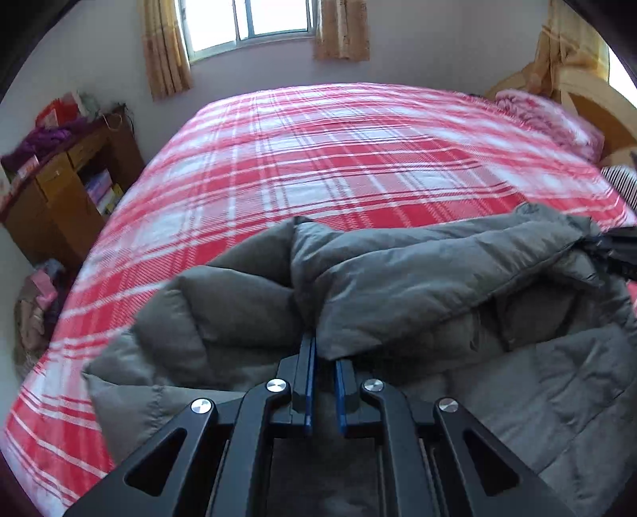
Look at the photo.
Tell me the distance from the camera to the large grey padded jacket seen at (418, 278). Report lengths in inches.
Roughly 4.0 inches.
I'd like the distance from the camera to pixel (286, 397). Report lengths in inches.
Depth: 2.8 inches.
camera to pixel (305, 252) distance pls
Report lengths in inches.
Approximately 4.9 inches.
